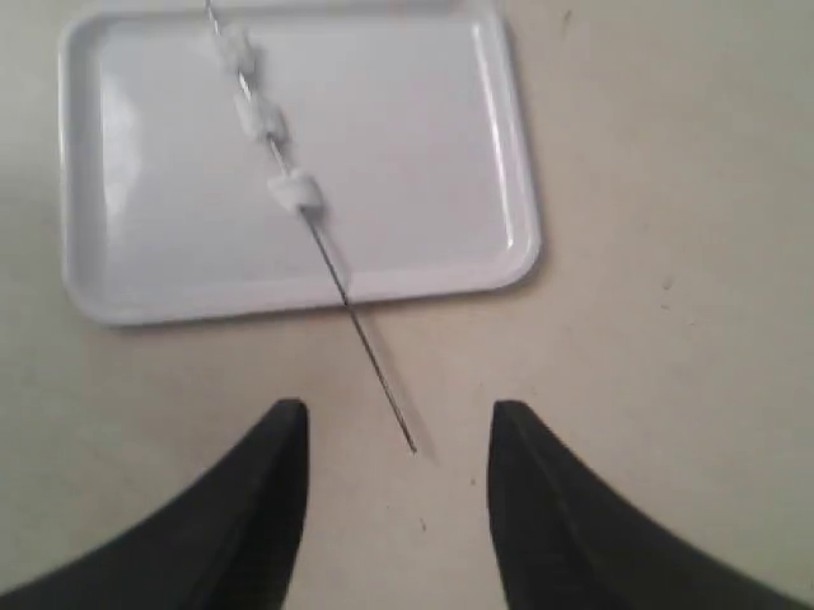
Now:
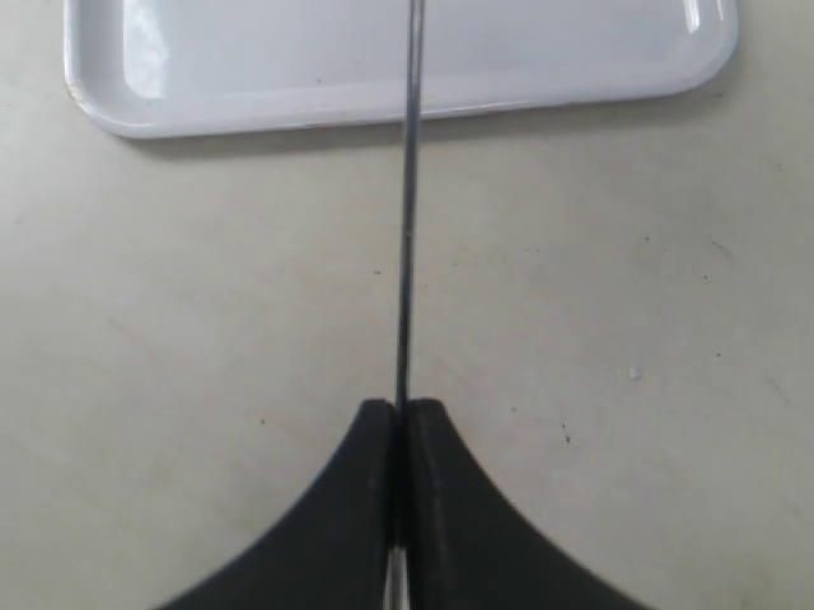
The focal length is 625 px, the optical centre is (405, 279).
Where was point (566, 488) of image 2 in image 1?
[421, 564]
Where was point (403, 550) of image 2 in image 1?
on the gripper
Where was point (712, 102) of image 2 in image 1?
[522, 291]
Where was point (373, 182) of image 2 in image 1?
[291, 351]
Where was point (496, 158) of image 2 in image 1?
[377, 332]
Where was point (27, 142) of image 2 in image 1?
[38, 327]
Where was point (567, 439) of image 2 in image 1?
[423, 527]
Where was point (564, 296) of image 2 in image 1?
[421, 430]
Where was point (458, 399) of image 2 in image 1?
[349, 506]
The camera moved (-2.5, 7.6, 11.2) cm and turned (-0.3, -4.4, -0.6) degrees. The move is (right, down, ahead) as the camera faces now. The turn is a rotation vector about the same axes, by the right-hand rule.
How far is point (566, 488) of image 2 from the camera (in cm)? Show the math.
Match in image 1: (421, 564)
Lens distortion: small
With the camera's turn undone = (421, 564) rotated by (0.3, 4.4, 0.6) degrees = (466, 562)
Shift in x = 466 − 566 = -100 px
Pixels from centre = 466 − 405 = 61 px
Depth = (focal length × move right − pixels from centre × move ahead) / shift = (625 × (-2.5) − 61 × 11.2) / (-100) = (-1562.5 − 683.2) / (-100) = -2245.7 / (-100) = 22.5 cm
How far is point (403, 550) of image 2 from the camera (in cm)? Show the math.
Match in image 1: it moves with the camera, so can't triangulate
Estimated depth ≈ 11.1 cm
